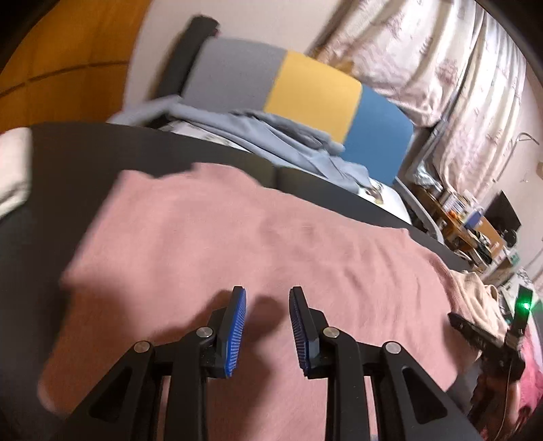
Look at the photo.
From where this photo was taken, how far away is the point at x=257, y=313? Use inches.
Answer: 5.2 inches
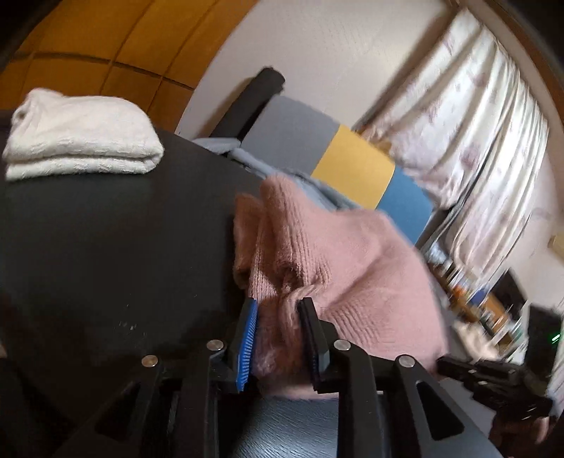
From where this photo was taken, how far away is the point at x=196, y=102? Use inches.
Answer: 43.6 inches
